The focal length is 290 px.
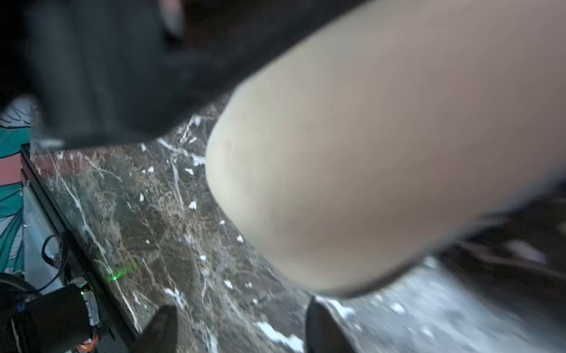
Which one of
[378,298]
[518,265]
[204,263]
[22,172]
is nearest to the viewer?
[518,265]

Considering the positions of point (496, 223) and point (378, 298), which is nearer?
point (496, 223)

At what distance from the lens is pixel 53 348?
270 mm

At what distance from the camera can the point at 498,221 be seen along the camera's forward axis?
114 mm

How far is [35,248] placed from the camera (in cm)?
40.6

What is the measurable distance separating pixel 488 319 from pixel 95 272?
35.3cm

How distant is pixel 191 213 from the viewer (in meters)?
0.204

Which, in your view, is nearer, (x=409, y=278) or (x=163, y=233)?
(x=409, y=278)

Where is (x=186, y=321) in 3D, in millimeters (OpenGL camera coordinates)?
(-78, -106, -226)

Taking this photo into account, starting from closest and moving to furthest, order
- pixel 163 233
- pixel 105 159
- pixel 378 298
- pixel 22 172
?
pixel 378 298 → pixel 163 233 → pixel 105 159 → pixel 22 172

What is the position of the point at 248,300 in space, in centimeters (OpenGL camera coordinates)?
(-2.3, -7.2, -18.6)

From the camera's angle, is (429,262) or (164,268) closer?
(429,262)

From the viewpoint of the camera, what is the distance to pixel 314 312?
3.67 inches

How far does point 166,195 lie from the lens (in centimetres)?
21.8

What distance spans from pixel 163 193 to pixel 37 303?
207 millimetres

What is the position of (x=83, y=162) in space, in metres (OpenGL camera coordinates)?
(-0.228, 0.015, -0.297)

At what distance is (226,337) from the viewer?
20.2cm

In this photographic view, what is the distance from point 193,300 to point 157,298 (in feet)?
0.169

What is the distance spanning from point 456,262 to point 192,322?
0.182m

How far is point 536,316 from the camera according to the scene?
0.114 m

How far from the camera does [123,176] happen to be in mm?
251

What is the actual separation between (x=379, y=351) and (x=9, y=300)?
34.5 centimetres
